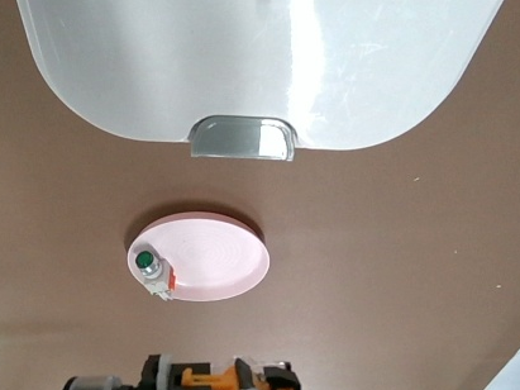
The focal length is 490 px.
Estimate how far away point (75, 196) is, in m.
0.56
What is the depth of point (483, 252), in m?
0.65
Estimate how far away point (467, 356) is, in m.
0.91
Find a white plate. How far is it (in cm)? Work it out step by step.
Pixel: (218, 257)
Endpoints: (128, 257), (268, 257)
Size in pixels = 268 − 128 = 140 px
Real size ≈ 17.8 cm
Depth = focal length × real size ÷ size in pixels = 490 × 17.8 ÷ 140 = 62.3 cm
